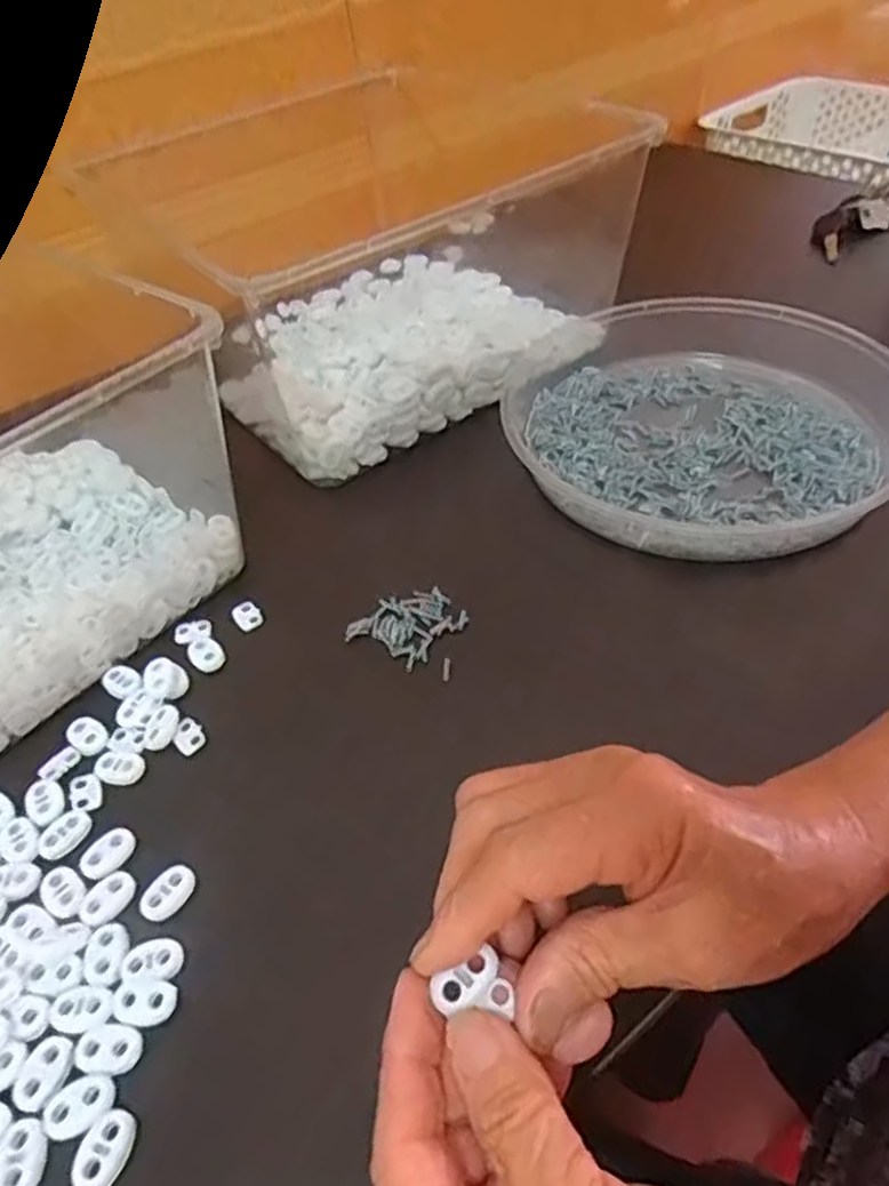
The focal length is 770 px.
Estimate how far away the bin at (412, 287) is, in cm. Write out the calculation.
Edge pixels: (79, 173), (661, 143)
Real span: about 42.6 cm
Span in pixels = sqrt((661 - 79)^2 + (173 - 143)^2) = 583 px
Depth = focal length * real span / span in pixels = 770 * 42.6 / 583 = 56.3 cm
